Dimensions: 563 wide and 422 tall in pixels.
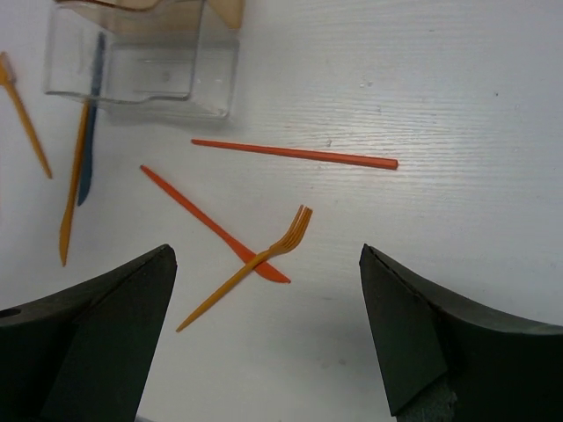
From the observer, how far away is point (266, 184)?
304mm

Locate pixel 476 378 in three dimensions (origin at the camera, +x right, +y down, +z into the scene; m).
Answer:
(0.035, 0.030, 0.062)

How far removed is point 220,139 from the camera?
319mm

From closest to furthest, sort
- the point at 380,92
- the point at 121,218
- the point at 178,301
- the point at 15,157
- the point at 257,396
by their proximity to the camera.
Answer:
the point at 380,92 → the point at 257,396 → the point at 178,301 → the point at 121,218 → the point at 15,157

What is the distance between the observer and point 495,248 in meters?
0.24

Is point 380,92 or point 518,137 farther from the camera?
point 380,92

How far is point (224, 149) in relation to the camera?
318 mm

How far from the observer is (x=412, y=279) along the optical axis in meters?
0.10

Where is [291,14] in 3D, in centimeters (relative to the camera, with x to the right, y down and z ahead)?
(0.9, -17.5, 29.7)

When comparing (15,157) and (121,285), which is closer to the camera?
(121,285)

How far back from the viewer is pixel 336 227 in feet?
0.93

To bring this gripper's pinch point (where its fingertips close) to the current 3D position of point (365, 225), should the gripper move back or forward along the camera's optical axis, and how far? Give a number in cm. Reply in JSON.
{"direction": "forward", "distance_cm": 12.6}

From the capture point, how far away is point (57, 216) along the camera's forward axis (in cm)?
39.0

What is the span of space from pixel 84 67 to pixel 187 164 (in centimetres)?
14.6

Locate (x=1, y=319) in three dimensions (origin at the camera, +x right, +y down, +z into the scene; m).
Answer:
(-0.059, 0.022, 0.071)

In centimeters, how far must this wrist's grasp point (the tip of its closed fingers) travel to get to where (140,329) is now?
5.8

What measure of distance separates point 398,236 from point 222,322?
175 mm

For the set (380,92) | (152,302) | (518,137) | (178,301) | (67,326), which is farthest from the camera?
(178,301)

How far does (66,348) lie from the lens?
2.93 inches

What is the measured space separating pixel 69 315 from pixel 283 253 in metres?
0.23

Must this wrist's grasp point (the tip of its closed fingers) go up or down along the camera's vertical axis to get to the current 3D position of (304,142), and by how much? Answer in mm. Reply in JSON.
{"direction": "up", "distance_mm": 79}

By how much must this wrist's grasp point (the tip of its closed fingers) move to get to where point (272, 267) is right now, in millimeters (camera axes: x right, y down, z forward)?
(-2, 28, 152)

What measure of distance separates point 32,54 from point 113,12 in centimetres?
17.6

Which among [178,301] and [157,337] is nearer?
[157,337]

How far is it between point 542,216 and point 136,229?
34.9 cm

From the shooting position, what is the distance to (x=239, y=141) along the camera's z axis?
0.31 m

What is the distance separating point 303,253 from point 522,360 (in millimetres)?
242
